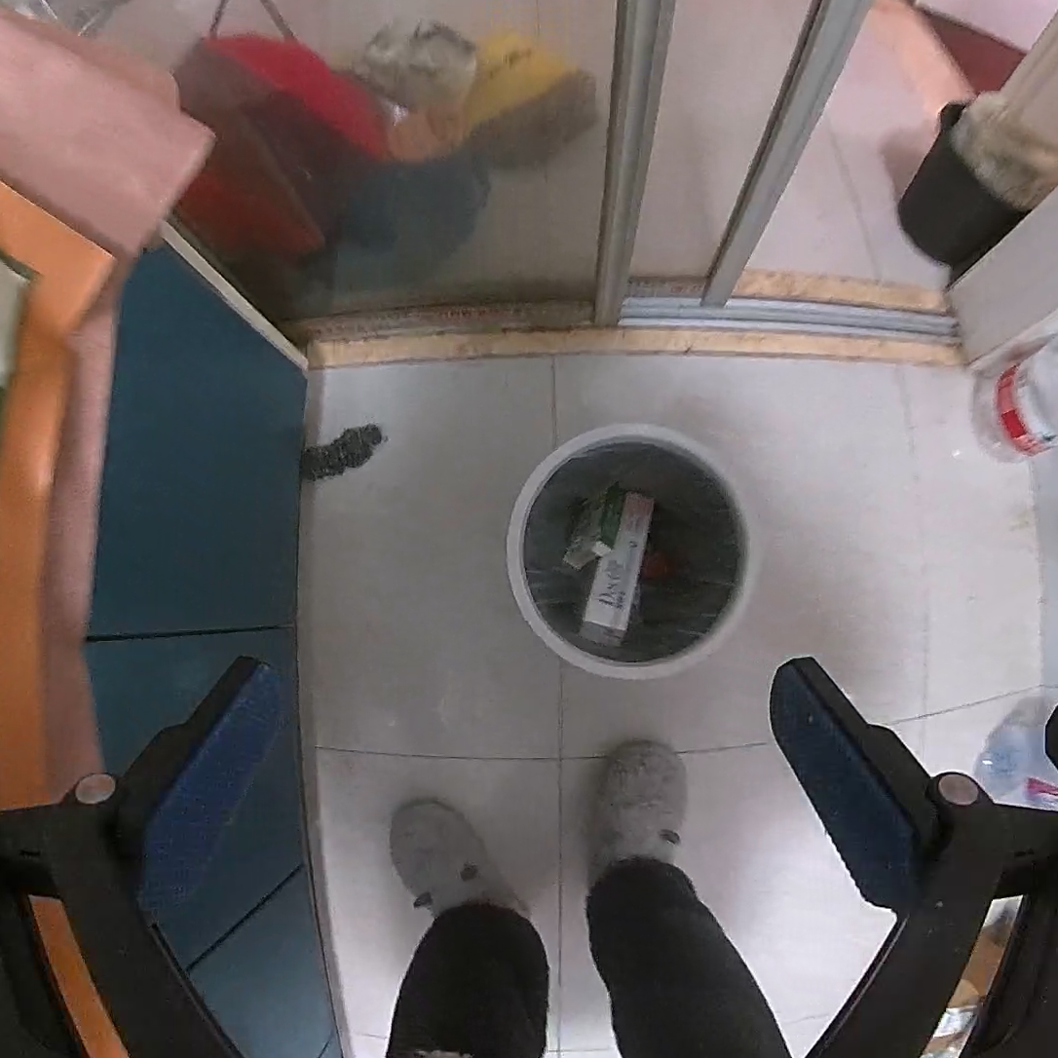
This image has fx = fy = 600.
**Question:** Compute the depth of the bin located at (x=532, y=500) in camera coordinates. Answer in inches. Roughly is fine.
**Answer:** About 23 in from the camera.

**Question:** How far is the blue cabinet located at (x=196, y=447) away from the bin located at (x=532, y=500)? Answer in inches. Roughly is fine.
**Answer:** roughly 13 in

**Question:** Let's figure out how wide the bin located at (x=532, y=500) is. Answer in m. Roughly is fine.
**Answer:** Looks like 0.24 m.

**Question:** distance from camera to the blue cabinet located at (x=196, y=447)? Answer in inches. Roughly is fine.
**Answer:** Roughly 20 in.

